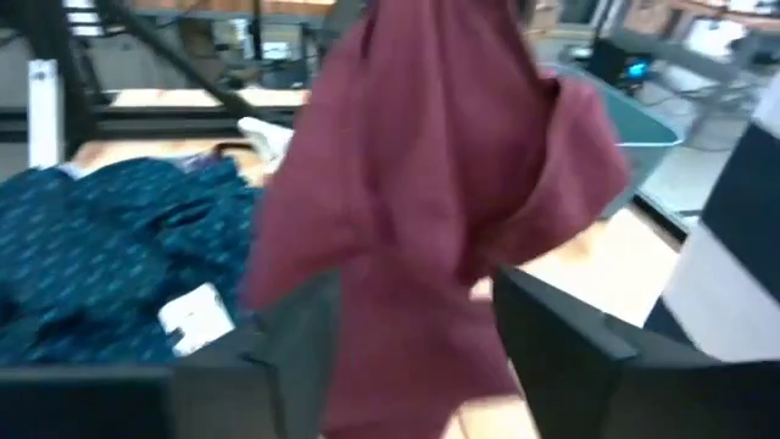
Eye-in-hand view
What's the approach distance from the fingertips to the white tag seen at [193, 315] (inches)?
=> Approx. 5.4 in.
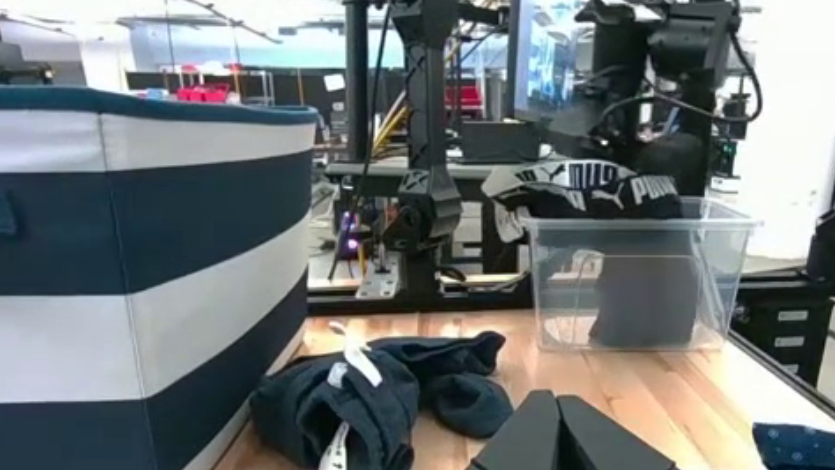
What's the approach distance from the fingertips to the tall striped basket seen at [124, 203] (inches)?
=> Approx. 9.0 in.
